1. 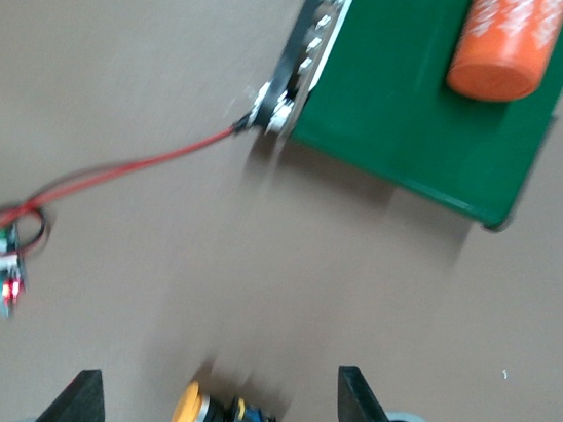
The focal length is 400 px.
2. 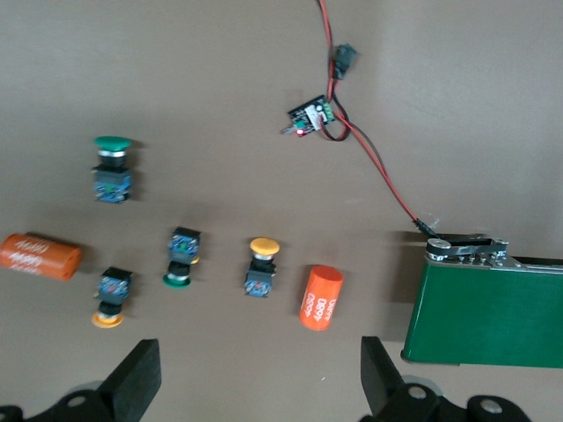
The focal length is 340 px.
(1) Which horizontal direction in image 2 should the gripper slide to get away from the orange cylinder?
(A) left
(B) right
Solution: (B)
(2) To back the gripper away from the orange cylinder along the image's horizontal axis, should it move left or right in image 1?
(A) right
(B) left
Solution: (B)
